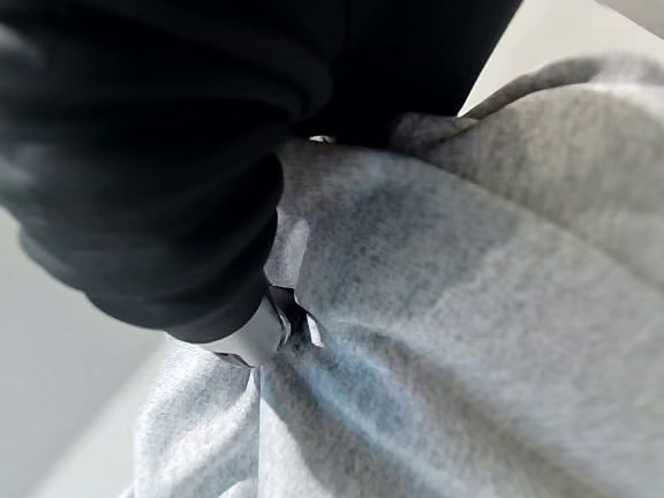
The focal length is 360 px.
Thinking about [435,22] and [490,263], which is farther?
[490,263]

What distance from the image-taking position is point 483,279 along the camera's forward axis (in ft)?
0.359

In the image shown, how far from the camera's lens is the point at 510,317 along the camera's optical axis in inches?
4.22

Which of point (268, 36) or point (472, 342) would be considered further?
point (472, 342)

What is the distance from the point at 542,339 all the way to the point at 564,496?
4.2cm

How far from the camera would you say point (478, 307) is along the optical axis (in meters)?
0.108

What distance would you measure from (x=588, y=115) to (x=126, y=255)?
5.13 inches

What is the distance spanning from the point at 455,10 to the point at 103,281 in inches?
3.23

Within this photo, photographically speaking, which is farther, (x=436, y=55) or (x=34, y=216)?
(x=436, y=55)

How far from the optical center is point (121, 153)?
0.048m

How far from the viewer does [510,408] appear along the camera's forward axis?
10.6cm

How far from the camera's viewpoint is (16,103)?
4.2 centimetres

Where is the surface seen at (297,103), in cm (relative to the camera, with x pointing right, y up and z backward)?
(-0.6, 2.5, -6.4)

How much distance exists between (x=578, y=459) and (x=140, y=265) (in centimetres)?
12.2

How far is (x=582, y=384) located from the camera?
102 mm

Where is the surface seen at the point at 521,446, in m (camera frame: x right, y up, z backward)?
(0.054, -0.056, -0.107)

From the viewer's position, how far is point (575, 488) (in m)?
0.103

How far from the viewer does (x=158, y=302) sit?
0.239 ft

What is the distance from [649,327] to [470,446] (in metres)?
0.057

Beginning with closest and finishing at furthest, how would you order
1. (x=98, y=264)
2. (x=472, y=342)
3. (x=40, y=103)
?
(x=40, y=103), (x=98, y=264), (x=472, y=342)

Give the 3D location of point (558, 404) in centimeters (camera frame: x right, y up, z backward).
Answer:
(6.1, -4.2, -10.3)

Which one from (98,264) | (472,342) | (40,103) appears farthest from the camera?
(472,342)

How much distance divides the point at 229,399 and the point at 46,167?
89 millimetres
